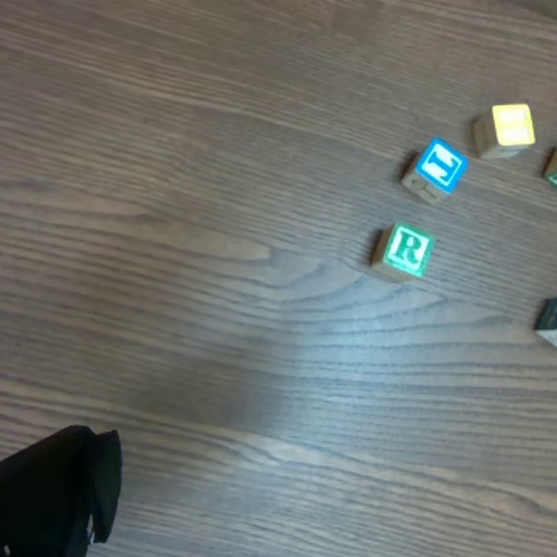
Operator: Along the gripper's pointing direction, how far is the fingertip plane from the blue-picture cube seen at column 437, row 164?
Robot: 27.4 cm
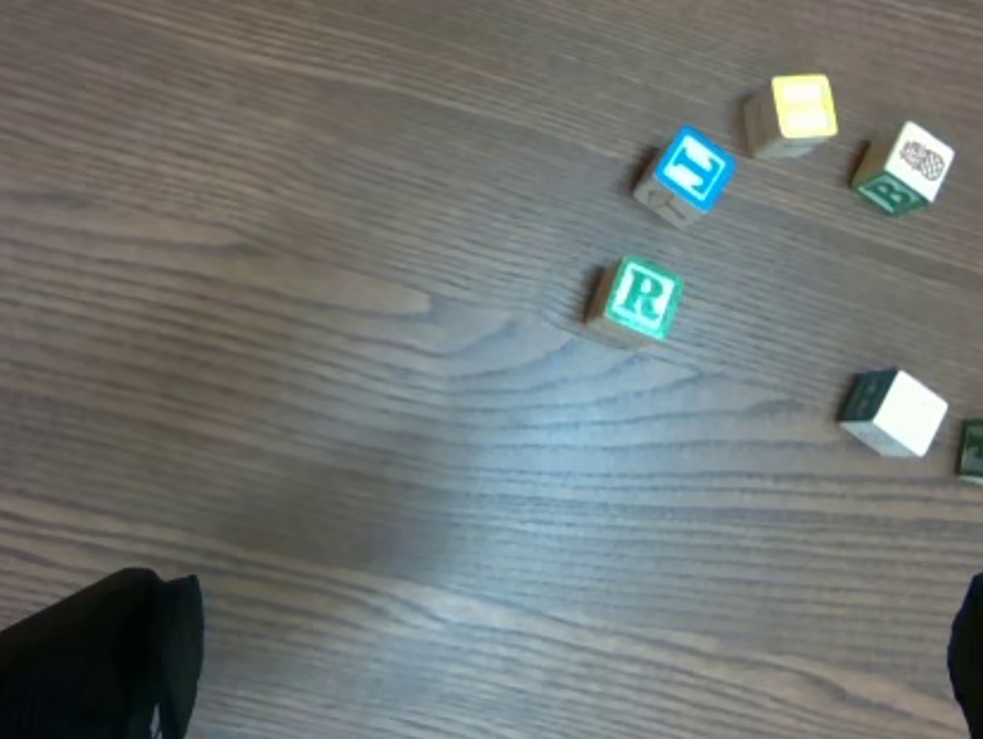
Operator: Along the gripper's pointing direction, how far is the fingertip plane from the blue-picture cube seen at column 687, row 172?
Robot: 27.3 cm
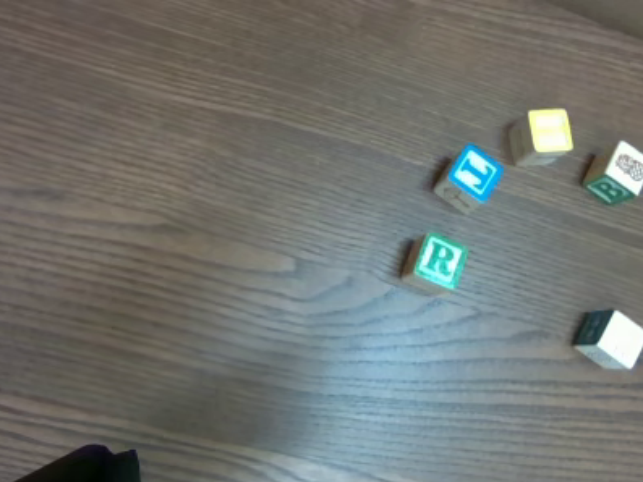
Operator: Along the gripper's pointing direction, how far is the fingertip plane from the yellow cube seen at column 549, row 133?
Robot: 30.3 cm
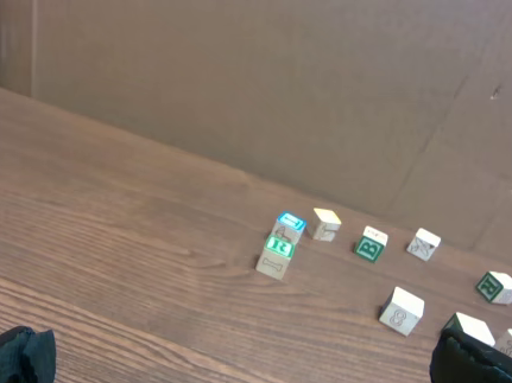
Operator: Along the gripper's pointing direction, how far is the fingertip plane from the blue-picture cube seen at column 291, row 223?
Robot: 33.4 cm
